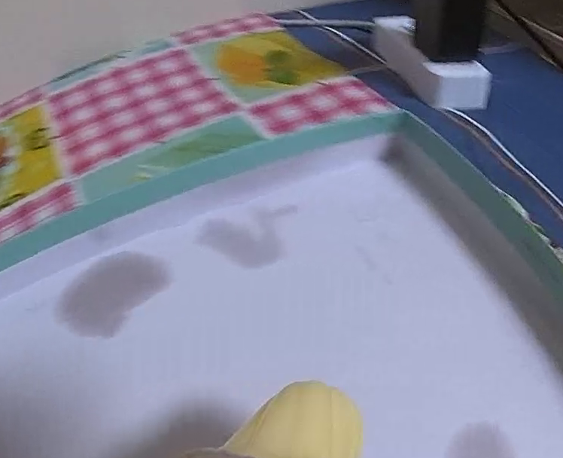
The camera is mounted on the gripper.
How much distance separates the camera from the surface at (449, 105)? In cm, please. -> 30.4 centimetres
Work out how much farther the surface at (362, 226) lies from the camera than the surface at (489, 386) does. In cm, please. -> 6.2 centimetres
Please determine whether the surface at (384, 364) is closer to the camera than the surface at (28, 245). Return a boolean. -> True
